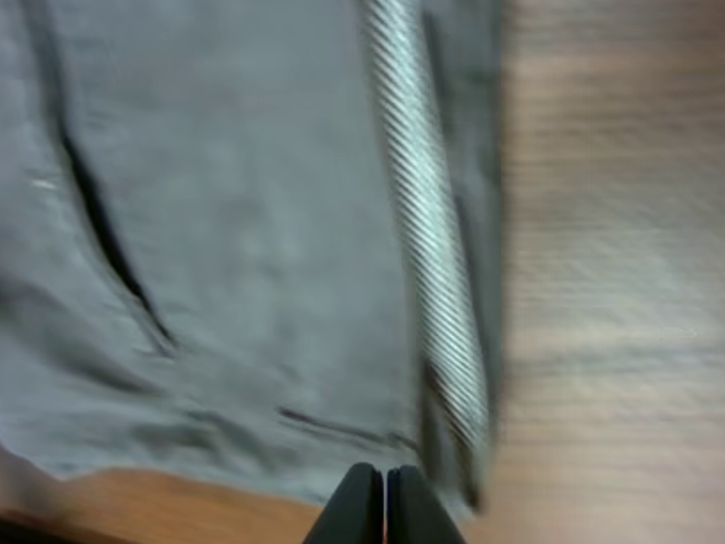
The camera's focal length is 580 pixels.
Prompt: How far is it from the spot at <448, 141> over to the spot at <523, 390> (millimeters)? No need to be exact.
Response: Approximately 85 millimeters.

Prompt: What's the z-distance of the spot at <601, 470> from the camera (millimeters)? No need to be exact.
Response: The depth is 187 millimeters.

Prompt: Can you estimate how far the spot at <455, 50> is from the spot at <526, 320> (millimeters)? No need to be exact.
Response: Looks like 79 millimeters.

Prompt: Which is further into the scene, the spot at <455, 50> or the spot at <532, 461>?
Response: Looks like the spot at <532, 461>.

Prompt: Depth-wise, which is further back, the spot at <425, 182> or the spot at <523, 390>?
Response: Farther: the spot at <523, 390>

